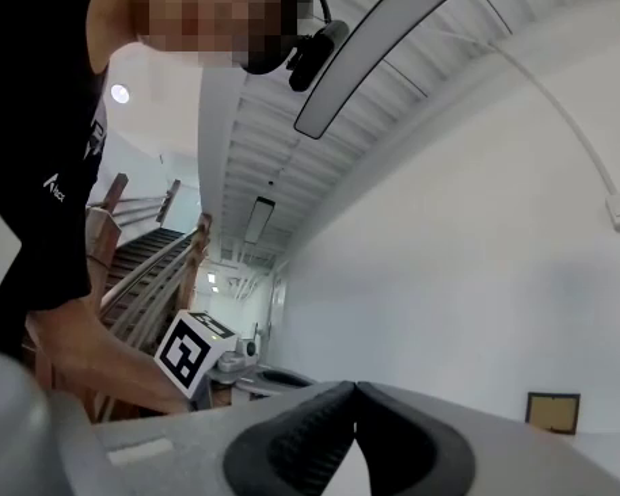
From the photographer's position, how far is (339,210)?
2.141 metres

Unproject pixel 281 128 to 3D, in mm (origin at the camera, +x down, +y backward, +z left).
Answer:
(-1183, -1956, 313)

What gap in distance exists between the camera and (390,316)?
0.984 meters

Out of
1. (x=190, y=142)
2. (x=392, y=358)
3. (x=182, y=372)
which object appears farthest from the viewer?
(x=190, y=142)

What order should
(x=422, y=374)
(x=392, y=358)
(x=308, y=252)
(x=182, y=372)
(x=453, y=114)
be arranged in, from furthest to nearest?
(x=308, y=252)
(x=453, y=114)
(x=392, y=358)
(x=422, y=374)
(x=182, y=372)

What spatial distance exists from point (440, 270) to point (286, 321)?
7.990ft

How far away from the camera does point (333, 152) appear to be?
2.114 m

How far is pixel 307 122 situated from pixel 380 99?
26.38 inches

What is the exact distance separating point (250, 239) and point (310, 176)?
1.687m

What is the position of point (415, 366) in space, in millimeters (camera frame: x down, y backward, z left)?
(519, -718, -448)

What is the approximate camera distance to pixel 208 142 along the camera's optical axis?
82.50 inches

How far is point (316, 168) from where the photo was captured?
2388mm

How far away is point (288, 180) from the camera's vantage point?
268.2 centimetres

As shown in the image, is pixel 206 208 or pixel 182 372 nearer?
pixel 182 372

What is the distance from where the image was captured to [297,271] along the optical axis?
115.72 inches

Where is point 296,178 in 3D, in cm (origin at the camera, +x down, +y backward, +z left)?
(-88.2, -260.8, 18.5)

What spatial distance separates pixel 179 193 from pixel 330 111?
4.199 meters

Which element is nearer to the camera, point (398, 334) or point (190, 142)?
point (398, 334)

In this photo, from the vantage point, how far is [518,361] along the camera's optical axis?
1.163ft

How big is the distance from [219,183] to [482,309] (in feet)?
10.059

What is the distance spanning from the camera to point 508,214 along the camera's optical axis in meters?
0.543

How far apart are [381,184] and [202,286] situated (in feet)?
16.302

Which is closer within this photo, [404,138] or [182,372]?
[182,372]
